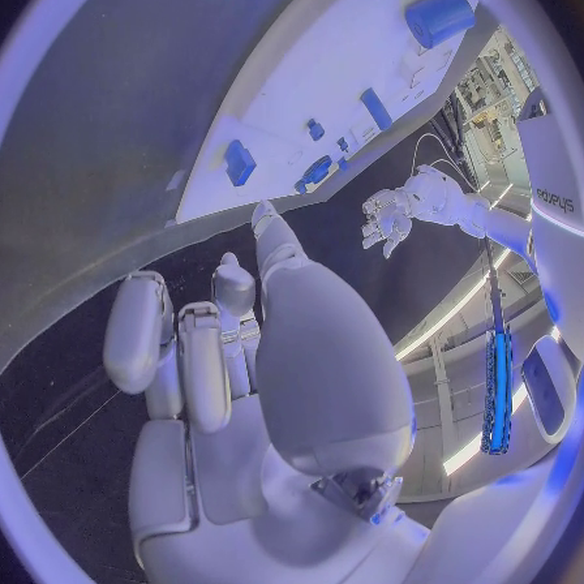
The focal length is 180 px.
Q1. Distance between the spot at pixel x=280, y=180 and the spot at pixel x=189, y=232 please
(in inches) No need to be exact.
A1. ~6 inches

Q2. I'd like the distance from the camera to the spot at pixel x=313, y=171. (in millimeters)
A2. ~283 millimeters

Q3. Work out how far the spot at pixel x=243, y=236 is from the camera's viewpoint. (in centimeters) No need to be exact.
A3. ~86 centimeters

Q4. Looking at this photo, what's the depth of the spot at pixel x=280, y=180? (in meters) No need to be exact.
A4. ~0.26 meters

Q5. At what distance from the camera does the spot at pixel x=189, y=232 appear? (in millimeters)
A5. ~209 millimeters

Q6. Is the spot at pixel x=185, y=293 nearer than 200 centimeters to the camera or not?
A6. Yes

